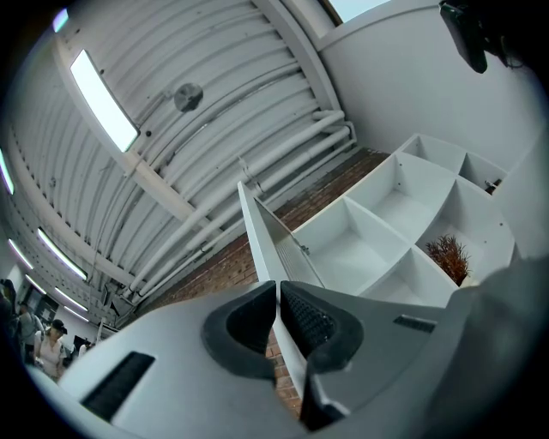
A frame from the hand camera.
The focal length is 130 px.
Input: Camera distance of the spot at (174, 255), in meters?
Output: The depth is 1.127 m.
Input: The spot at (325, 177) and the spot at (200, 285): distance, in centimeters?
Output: The distance is about 160.3 cm.
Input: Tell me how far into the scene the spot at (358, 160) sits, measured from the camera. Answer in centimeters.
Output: 105.9 cm.
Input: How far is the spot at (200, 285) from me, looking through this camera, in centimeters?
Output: Maybe 109.3 cm.
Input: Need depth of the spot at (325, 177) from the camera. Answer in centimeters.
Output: Maybe 115.0 cm.
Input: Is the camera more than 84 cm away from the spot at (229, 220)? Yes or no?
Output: yes
